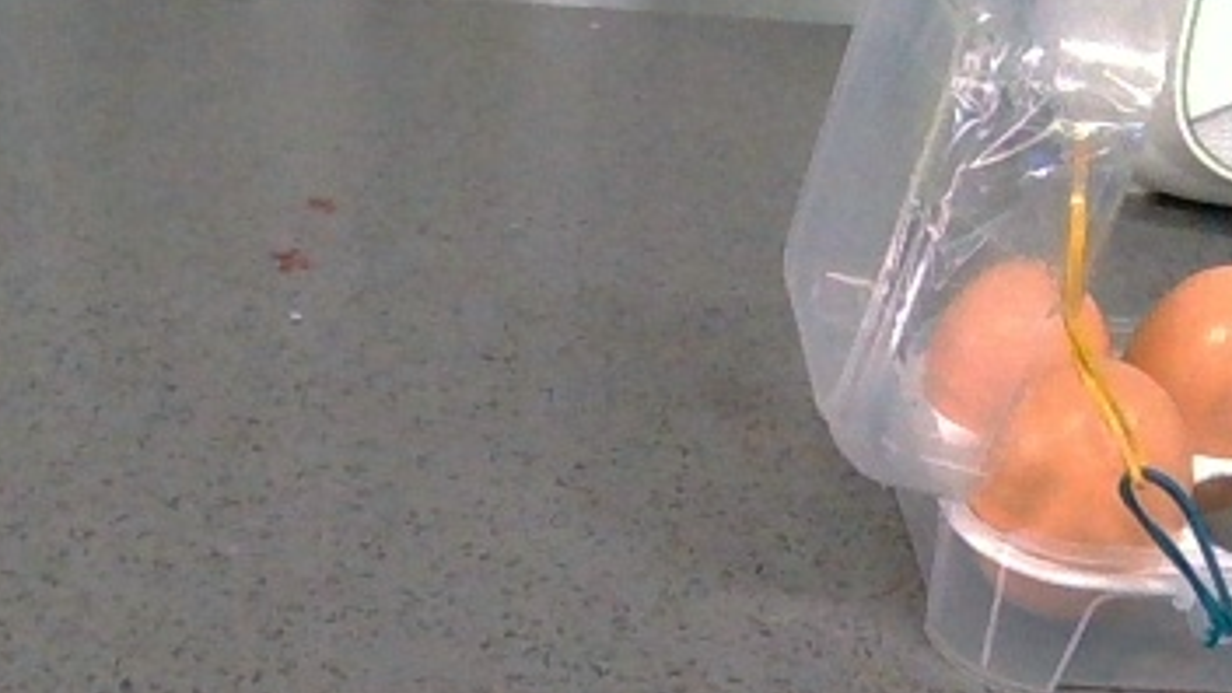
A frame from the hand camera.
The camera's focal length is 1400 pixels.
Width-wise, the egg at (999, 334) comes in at 3 cm.
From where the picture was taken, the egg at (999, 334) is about 25 cm away.
